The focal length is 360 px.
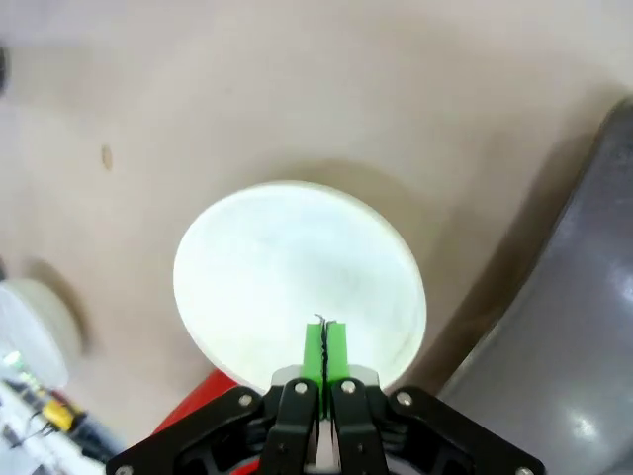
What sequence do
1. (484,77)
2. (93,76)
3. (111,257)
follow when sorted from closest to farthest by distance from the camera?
(484,77)
(93,76)
(111,257)

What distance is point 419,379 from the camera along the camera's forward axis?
0.695 ft

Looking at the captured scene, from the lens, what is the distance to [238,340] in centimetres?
17.9

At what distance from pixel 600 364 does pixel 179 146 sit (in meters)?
0.297

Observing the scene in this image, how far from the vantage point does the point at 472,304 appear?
18.3cm

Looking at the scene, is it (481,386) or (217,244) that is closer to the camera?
(217,244)

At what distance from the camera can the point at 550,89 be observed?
5.14 inches

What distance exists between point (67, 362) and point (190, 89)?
241 millimetres

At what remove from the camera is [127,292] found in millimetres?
237

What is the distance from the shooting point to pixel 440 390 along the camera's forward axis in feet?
0.659

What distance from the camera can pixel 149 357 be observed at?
26.1cm

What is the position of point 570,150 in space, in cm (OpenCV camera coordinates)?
(11.9, -4.5, 13.9)

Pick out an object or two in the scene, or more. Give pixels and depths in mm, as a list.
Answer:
- small white bowl (297, 257): 177 mm

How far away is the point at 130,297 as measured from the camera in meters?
0.238

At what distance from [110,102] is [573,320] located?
306 mm

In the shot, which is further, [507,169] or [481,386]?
[481,386]

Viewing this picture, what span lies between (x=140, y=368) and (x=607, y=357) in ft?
1.184

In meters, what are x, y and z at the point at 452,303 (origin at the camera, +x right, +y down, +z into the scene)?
(0.072, 0.032, 0.186)
